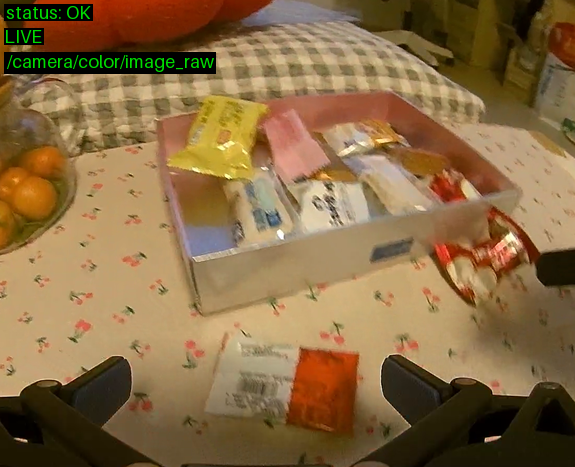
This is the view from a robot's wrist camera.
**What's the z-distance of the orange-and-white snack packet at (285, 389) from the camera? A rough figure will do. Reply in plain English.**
That's 18 cm.

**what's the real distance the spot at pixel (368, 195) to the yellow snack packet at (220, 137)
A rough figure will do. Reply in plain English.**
roughly 12 cm

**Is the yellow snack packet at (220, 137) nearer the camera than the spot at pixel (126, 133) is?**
Yes

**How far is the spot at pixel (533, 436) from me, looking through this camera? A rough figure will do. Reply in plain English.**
About 6 cm from the camera.

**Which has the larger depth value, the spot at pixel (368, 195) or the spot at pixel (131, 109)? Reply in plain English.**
It's the spot at pixel (131, 109).

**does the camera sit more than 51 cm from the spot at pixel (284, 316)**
No

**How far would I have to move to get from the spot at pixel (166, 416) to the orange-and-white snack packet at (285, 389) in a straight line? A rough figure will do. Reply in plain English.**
About 6 cm, straight-line.

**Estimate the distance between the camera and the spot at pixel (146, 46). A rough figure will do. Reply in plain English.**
Roughly 41 cm from the viewpoint.

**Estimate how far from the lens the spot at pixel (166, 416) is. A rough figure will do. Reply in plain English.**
Maybe 18 cm.

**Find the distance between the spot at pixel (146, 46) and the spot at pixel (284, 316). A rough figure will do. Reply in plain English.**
That's roughly 37 cm.

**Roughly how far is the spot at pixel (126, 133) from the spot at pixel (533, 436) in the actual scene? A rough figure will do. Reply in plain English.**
42 cm

